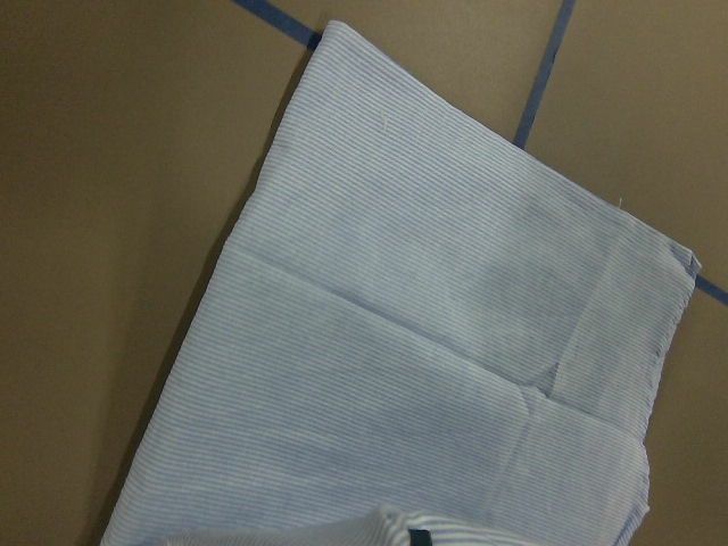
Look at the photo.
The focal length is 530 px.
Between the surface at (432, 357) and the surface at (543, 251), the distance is 11 cm.
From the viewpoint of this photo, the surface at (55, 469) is 26 cm away.
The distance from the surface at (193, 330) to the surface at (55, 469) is 9 cm.
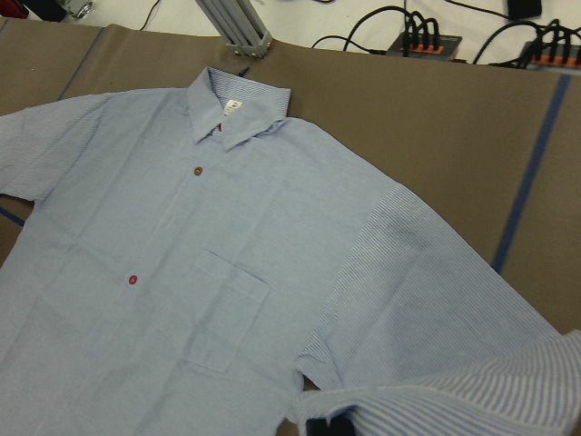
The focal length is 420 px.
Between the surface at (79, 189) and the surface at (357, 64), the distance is 47 cm.
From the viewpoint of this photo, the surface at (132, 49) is 76 cm away.
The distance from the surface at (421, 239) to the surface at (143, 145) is 44 cm.
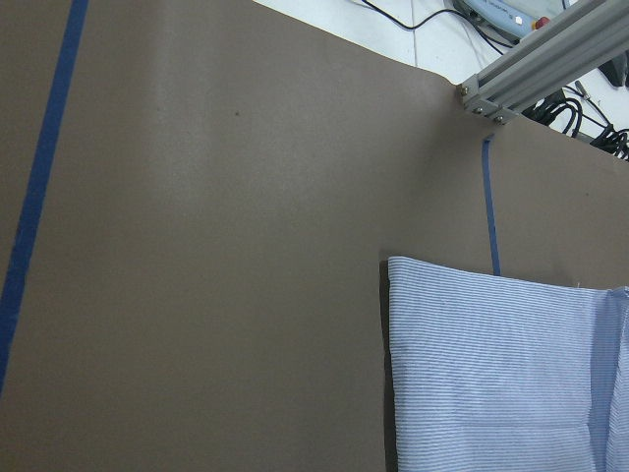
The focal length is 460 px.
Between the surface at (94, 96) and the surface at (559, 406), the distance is 48 cm.
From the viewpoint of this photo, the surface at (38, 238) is 27 cm away.
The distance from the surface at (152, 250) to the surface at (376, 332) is 18 cm.
